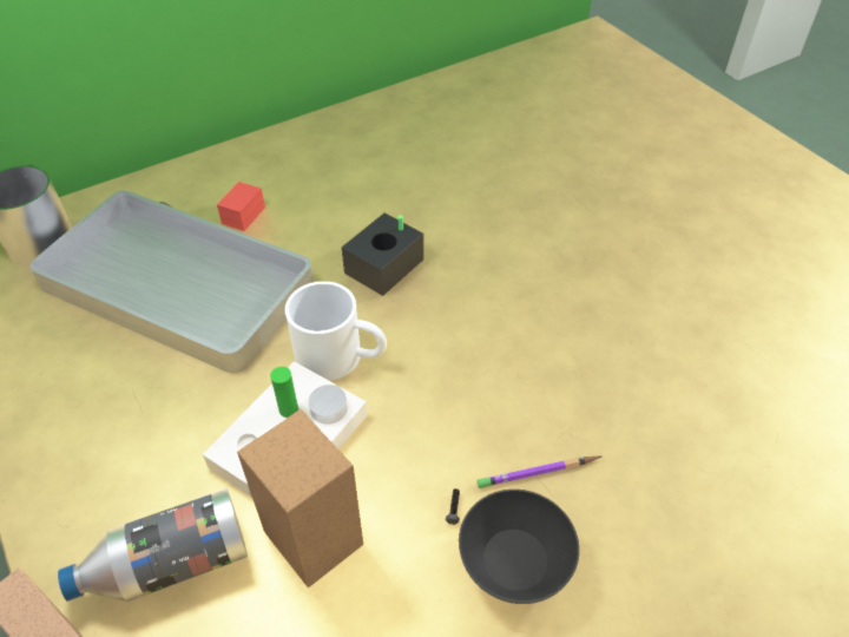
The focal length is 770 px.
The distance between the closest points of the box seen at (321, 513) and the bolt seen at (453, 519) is 8.3 cm.
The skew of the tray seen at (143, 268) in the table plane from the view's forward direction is 63°.
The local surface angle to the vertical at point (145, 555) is 61°.
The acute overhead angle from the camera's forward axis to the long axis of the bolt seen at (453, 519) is 8°.
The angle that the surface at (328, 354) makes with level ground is 90°.
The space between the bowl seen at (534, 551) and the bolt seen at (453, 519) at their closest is 2.1 cm.
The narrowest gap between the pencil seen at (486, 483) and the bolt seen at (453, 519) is 2.0 cm.
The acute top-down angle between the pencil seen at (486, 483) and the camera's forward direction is 76°.
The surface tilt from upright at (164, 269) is 90°.
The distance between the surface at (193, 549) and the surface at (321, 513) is 13.2 cm.
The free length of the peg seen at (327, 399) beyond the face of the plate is 1.6 cm.
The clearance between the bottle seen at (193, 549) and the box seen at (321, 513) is 2.0 cm.
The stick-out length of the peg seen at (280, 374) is 6.2 cm.
